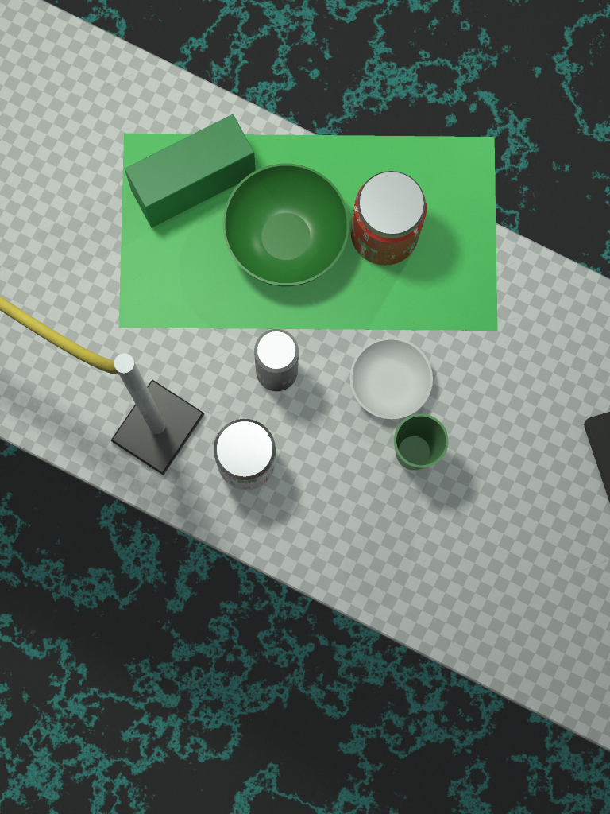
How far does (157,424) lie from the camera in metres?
1.84

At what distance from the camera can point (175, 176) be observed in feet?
6.18

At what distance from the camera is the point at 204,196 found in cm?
195.6

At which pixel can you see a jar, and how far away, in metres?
(388,218), 1.836 metres

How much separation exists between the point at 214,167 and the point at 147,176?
84mm

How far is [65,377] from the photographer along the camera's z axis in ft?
6.34

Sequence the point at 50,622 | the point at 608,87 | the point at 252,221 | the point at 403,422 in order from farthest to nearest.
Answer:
the point at 608,87, the point at 50,622, the point at 252,221, the point at 403,422

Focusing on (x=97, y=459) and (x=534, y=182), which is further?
(x=534, y=182)

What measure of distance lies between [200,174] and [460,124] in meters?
1.00

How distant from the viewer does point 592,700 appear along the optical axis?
73.85 inches

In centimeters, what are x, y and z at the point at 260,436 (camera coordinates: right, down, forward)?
(-5.3, 3.5, 181.3)

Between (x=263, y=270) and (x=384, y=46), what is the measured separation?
1.00 meters

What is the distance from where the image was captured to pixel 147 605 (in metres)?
2.62

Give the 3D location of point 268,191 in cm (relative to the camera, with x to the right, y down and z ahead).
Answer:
(-4.6, -27.6, 195.7)

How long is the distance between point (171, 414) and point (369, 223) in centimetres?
34.5

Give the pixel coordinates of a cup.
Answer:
(420, 441)

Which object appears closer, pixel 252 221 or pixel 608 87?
pixel 252 221

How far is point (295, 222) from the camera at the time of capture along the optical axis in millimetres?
1967

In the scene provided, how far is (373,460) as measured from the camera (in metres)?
1.92
